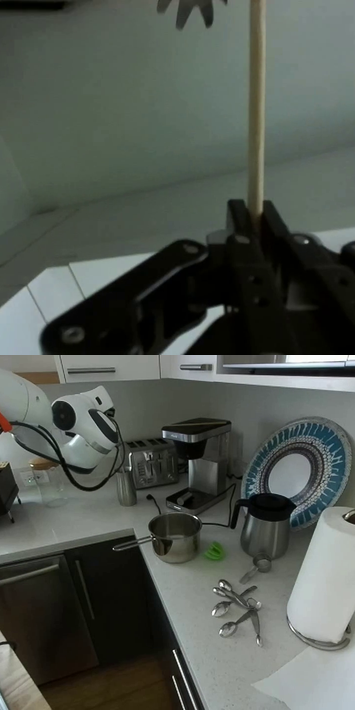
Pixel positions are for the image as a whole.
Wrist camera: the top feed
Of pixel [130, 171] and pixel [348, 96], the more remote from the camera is pixel [130, 171].
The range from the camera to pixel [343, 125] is 54 cm.
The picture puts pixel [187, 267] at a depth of 11 cm.
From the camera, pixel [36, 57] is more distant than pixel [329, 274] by 59 cm.
